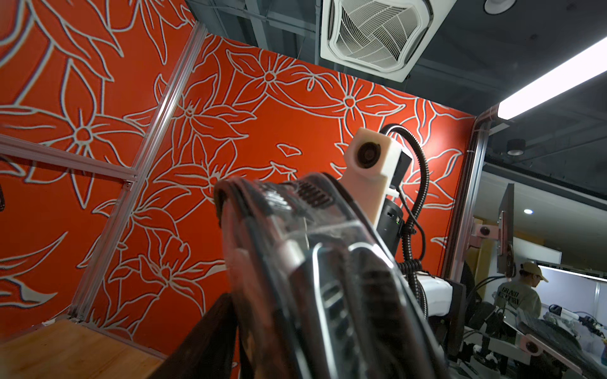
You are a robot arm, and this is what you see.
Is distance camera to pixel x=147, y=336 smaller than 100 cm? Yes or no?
yes
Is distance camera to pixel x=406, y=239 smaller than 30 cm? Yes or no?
yes
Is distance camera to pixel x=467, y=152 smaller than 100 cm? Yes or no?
yes
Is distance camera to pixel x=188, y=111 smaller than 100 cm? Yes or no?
yes
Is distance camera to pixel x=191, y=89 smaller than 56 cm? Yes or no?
no
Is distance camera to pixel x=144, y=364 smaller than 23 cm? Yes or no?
no
